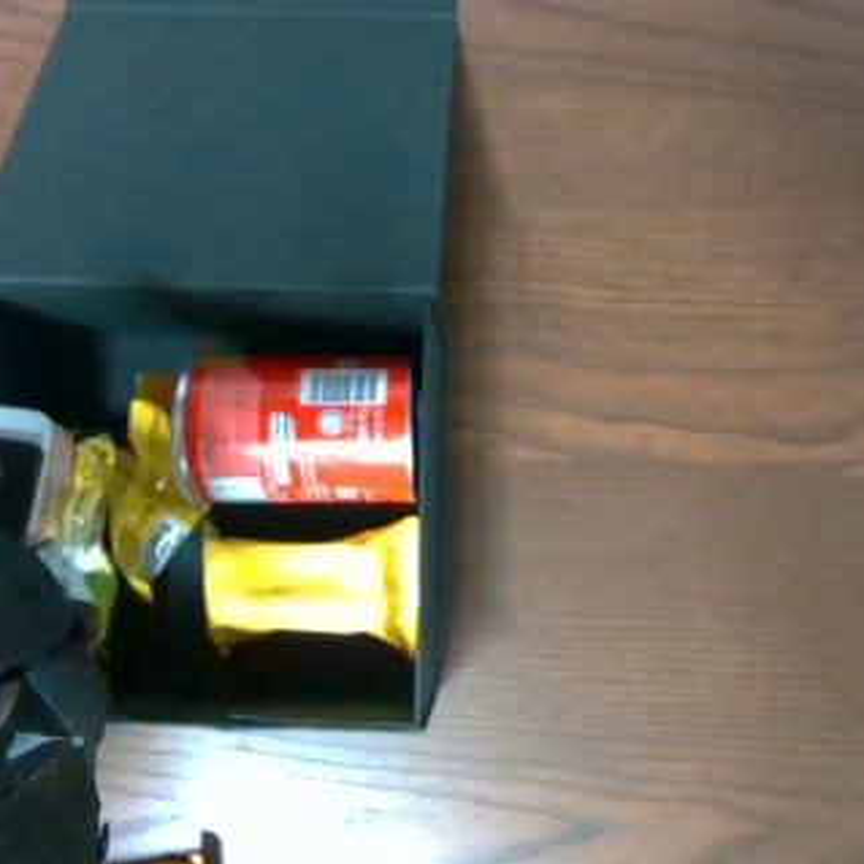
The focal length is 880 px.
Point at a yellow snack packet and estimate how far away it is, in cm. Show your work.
Position in the image: (310, 586)
Edges: (207, 587), (418, 587)
Span in the image = 418 - 207 = 211 px
Real span ≈ 9.8 cm
Depth = focal length × real span / span in the image = 880 × 9.8 / 211 = 40.9 cm
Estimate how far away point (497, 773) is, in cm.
43.5
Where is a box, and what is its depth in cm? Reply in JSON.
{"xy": [212, 218], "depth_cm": 37.8}
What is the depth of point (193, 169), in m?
0.39
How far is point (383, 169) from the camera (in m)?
0.40
